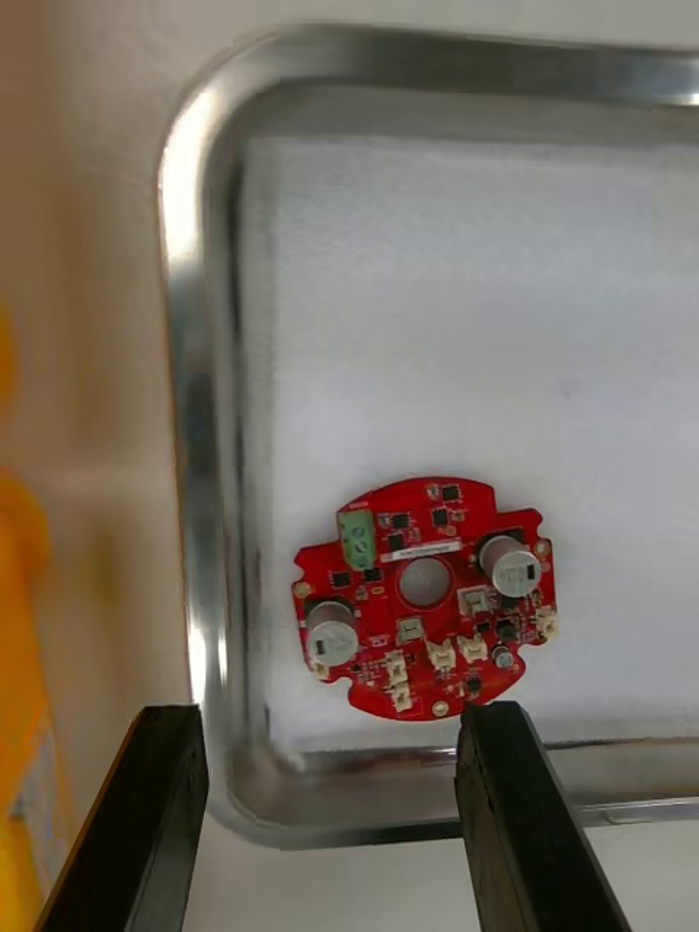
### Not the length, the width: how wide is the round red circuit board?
91 millimetres

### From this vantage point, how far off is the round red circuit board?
198 millimetres

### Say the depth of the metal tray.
155 millimetres

